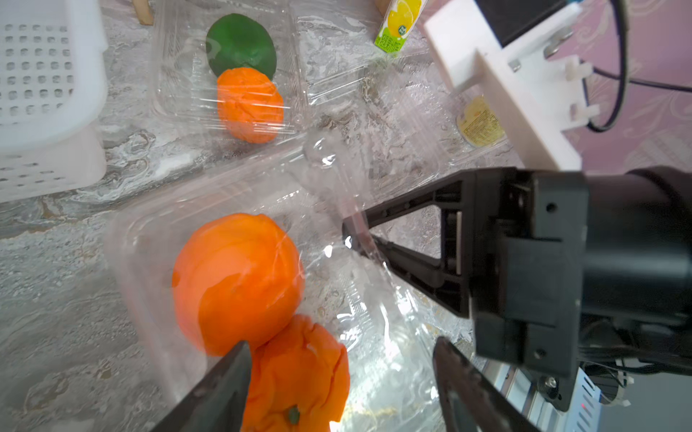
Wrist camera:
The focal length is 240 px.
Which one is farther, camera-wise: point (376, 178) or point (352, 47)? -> Point (352, 47)
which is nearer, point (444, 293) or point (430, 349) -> Point (444, 293)
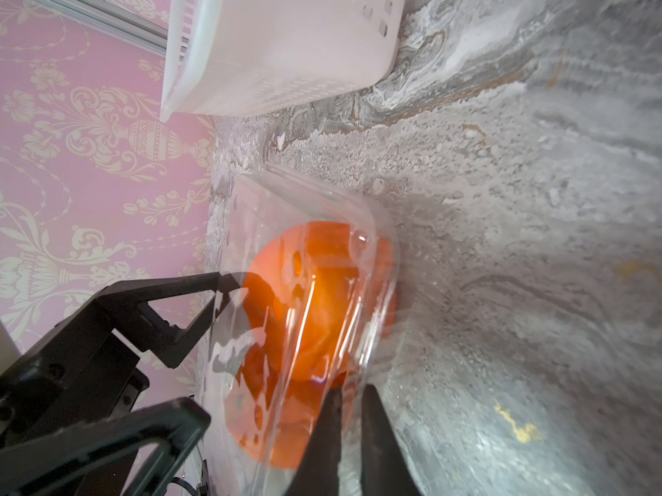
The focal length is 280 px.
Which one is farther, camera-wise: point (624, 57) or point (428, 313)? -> Point (428, 313)
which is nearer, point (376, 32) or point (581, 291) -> Point (581, 291)
